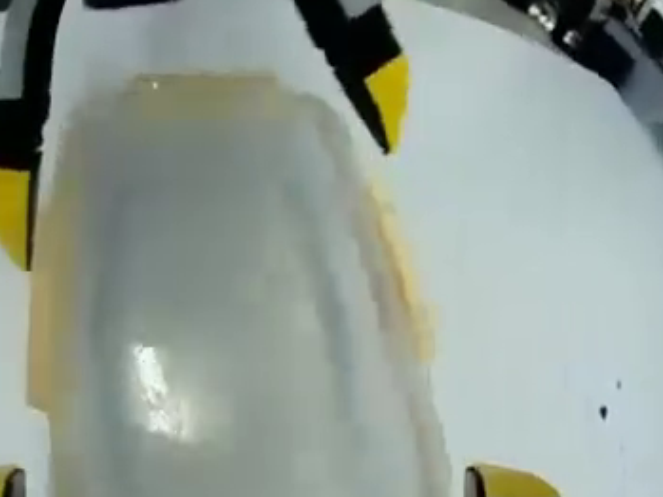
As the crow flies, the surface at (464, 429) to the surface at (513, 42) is 0.57 m.
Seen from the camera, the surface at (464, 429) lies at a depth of 0.19 m.
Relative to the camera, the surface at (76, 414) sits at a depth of 0.13 m.
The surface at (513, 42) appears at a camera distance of 0.52 m.
